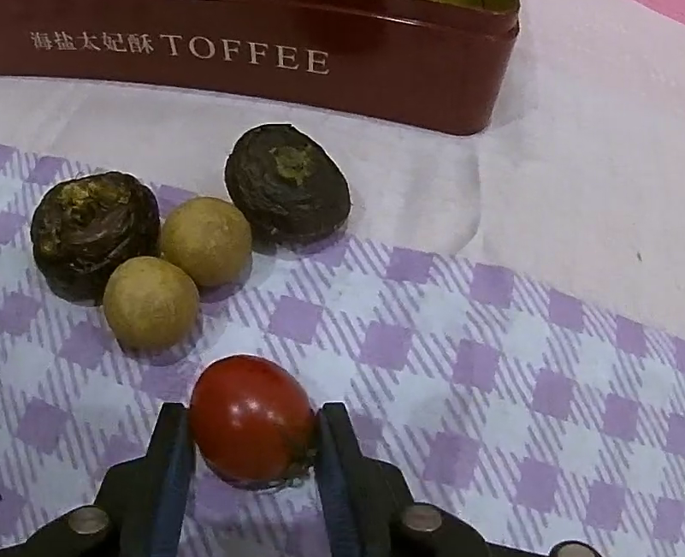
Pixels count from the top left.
Out of the spot at (x=525, y=155) and the spot at (x=535, y=516), closest to the camera is the spot at (x=535, y=516).
Between the spot at (x=43, y=210) and the spot at (x=86, y=541), the one more in the foreground is the spot at (x=86, y=541).
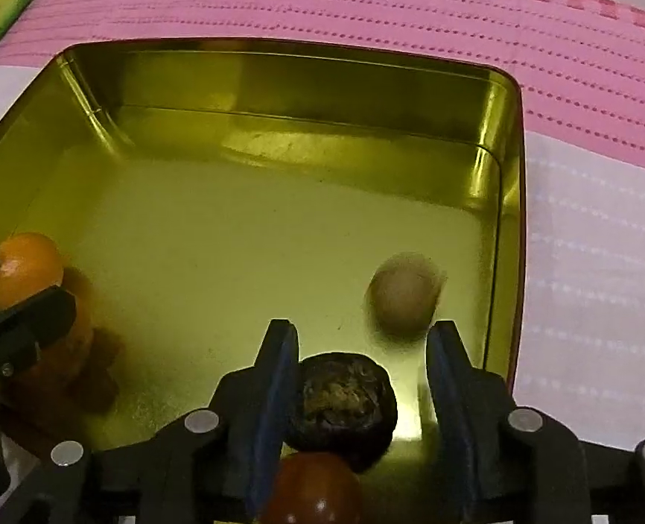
Out of the spot at (x=417, y=221) and the spot at (x=503, y=333), closest to the camera is the spot at (x=503, y=333).
Between the spot at (x=7, y=53) and the spot at (x=493, y=248), the one more in the foreground is the spot at (x=493, y=248).
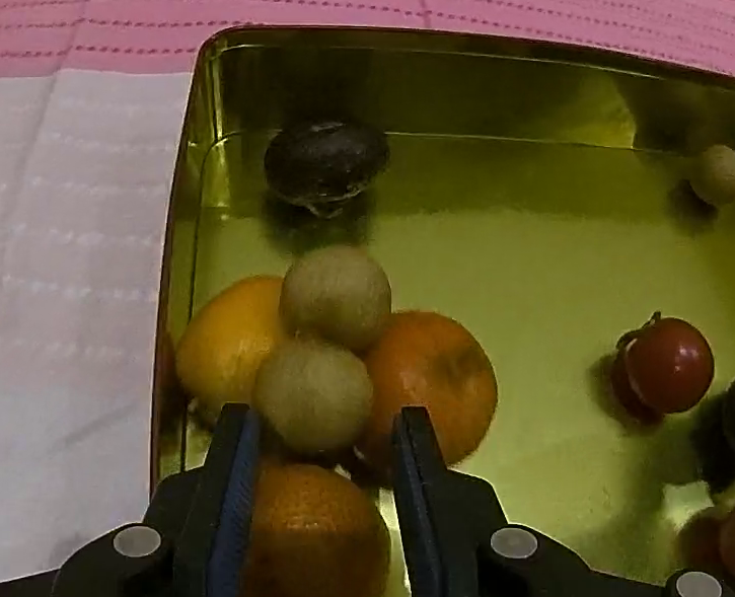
Out of the spot at (x=3, y=24) and the spot at (x=196, y=345), closest to the camera is the spot at (x=196, y=345).
Between the spot at (x=717, y=550) and the spot at (x=302, y=304), the one more in the foreground is the spot at (x=302, y=304).
